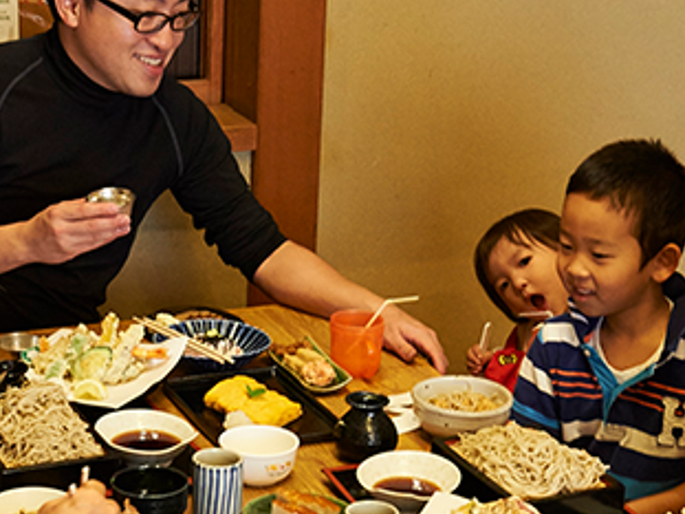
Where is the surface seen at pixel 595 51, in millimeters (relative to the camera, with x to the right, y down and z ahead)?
(734, -593, 3907)

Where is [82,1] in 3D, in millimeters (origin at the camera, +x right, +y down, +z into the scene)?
(-511, -502, 2708)

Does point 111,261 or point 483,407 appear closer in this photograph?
point 483,407

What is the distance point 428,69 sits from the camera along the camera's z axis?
3723 mm

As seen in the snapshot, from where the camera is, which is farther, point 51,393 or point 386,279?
point 386,279

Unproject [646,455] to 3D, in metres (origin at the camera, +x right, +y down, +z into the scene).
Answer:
(0.51, 0.33, 2.24)

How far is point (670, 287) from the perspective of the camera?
7.43 feet

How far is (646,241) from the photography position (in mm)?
2215

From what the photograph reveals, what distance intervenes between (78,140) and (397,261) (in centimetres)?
128

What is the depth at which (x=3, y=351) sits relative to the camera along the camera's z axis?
226cm

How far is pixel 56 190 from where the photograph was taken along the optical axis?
2.82m

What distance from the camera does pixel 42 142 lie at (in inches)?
109

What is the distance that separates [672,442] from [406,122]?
171 centimetres

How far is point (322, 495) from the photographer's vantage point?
1.92 m

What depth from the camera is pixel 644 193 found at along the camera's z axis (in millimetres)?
2208

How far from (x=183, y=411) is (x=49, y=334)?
42 cm

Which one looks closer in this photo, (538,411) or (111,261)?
(538,411)

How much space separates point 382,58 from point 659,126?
95cm

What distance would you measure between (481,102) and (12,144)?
4.91ft

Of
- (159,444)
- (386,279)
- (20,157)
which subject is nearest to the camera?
(159,444)

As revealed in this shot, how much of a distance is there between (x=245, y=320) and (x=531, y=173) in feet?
4.67

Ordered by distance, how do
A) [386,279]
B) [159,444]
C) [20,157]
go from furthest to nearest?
1. [386,279]
2. [20,157]
3. [159,444]

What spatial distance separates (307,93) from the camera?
3.55 metres
